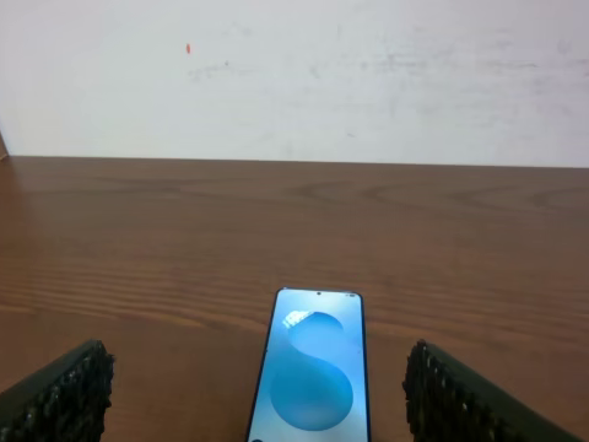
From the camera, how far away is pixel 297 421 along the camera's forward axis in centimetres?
24.9

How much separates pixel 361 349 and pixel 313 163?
36.5 centimetres

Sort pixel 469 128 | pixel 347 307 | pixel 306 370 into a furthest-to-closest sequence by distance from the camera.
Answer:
pixel 469 128 → pixel 347 307 → pixel 306 370

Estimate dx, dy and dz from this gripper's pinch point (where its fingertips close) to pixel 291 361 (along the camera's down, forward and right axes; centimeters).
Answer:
(6.7, 19.3, 0.6)

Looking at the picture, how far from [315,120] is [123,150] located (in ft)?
1.027

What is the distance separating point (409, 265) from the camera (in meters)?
0.401

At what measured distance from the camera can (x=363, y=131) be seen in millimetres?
591

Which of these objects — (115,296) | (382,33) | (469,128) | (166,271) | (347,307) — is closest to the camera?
(347,307)

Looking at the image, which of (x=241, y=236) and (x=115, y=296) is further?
(x=241, y=236)

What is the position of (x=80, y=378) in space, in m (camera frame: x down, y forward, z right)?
(0.032, 0.078, -0.044)

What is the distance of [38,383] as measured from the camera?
0.218 ft

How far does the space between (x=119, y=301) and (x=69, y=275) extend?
0.077 meters

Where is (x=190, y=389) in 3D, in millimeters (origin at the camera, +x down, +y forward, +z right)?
(119, 276, -74)

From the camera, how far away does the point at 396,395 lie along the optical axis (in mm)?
276

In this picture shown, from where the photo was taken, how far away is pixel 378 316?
341 mm

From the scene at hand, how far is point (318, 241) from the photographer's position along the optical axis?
1.431 feet

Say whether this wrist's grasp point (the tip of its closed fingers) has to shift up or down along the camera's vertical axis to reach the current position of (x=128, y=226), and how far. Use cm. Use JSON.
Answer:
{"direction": "up", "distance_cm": 2.7}

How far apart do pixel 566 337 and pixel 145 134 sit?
0.576 meters

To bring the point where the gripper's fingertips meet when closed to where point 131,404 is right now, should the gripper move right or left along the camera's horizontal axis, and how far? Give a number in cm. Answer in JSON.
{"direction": "left", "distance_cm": 10.3}

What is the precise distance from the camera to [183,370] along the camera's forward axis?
290 mm

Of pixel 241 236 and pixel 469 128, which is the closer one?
pixel 241 236

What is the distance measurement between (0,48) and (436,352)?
0.719 m

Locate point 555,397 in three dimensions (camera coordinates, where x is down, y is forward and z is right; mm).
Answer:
(118, 279, 174)

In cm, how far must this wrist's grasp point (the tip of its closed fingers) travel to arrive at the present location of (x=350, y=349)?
21.8

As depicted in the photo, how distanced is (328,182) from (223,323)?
0.942 feet

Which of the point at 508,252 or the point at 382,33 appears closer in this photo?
the point at 508,252

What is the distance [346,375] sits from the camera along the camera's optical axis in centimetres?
27.9
